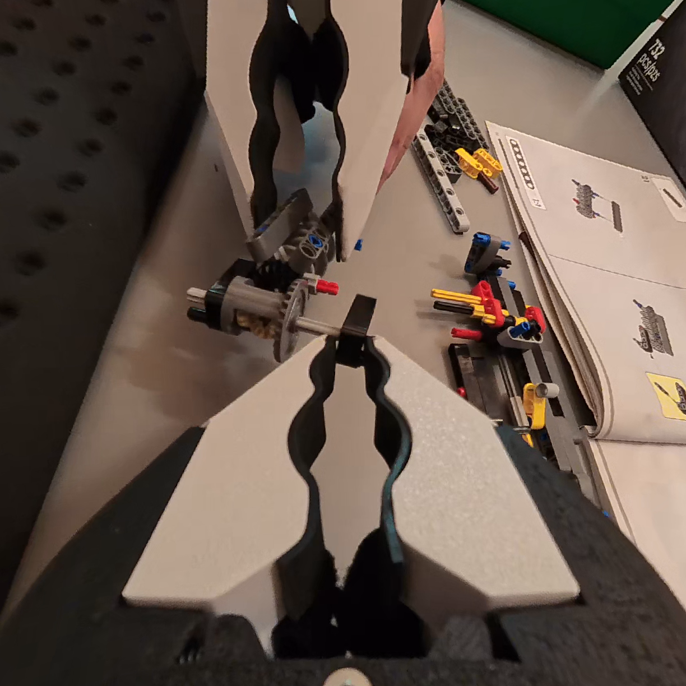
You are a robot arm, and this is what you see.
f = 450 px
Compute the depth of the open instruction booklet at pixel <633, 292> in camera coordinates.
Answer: 304 millimetres
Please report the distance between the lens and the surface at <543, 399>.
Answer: 222 millimetres
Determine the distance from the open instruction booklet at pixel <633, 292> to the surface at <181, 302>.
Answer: 286 millimetres
